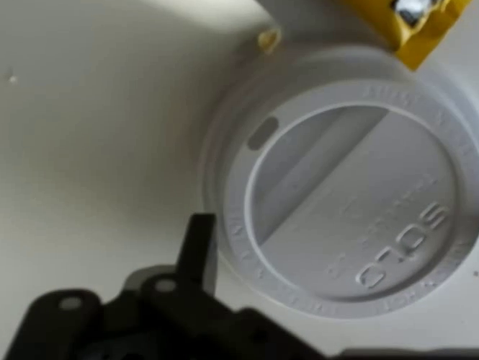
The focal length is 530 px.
Q1. What would you say the width of the lid near 348,177 is?
A1. 3 inches

Q2. Report the depth value at the lid near 348,177.
A2. 6 inches

